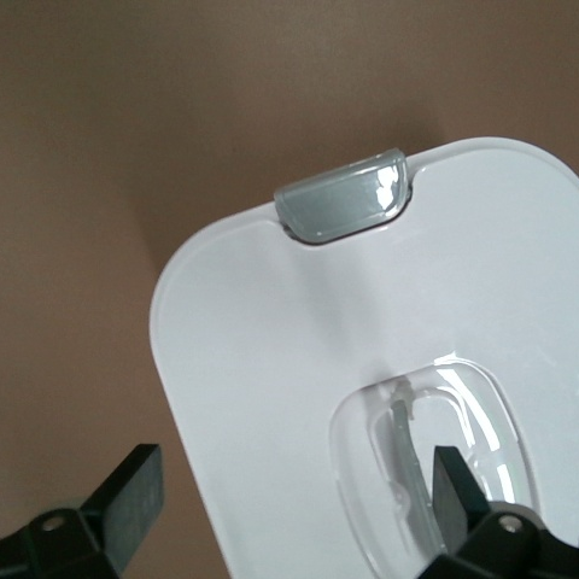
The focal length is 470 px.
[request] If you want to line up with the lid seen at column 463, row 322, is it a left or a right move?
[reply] Confirmed: right.
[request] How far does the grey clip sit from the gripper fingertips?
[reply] Distance is 0.12 m.
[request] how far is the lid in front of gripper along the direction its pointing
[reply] Approx. 0.07 m.
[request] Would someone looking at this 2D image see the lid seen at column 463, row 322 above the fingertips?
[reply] Yes.
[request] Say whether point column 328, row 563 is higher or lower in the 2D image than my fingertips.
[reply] Point column 328, row 563 is lower in the 2D image.
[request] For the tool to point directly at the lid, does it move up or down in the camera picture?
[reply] Should be up.
